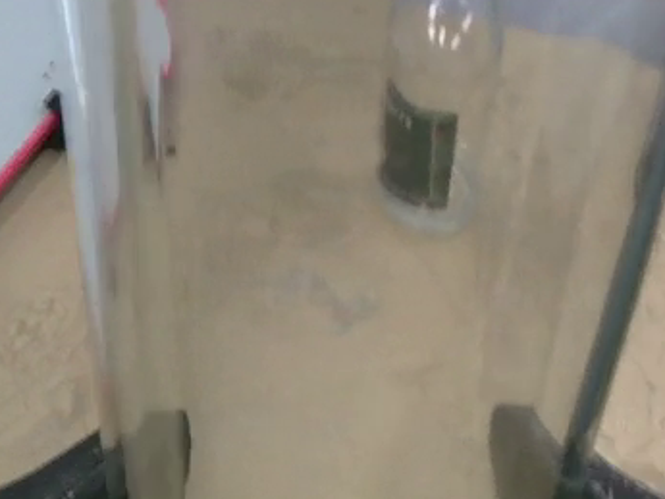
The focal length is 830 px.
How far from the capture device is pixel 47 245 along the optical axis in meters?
0.52

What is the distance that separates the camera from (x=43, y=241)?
20.48 inches

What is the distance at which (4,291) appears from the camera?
493 millimetres

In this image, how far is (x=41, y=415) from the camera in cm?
43.8

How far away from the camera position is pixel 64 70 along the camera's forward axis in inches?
21.75
